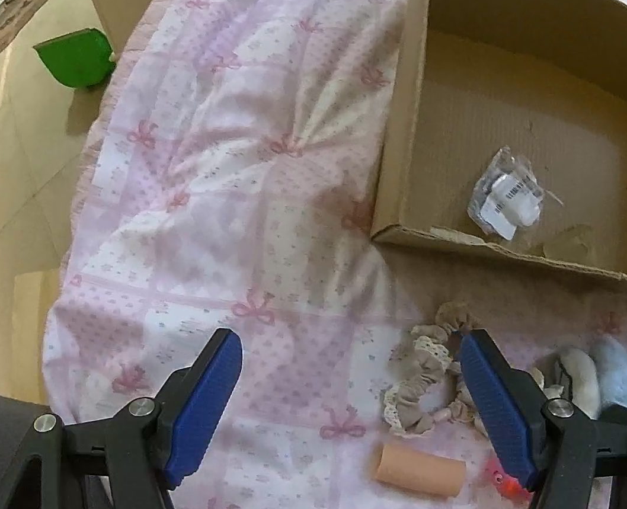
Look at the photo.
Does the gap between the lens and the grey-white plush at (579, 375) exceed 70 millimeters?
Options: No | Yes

Yes

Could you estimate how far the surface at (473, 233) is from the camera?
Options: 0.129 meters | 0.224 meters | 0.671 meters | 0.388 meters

0.224 meters

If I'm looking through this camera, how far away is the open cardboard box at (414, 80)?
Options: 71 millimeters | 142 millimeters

142 millimeters

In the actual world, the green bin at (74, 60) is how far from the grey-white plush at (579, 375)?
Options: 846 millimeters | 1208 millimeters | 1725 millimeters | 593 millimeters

1208 millimeters

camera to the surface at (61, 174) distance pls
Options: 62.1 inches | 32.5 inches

32.5 inches

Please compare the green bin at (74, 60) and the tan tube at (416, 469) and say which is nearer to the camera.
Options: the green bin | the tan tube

the tan tube

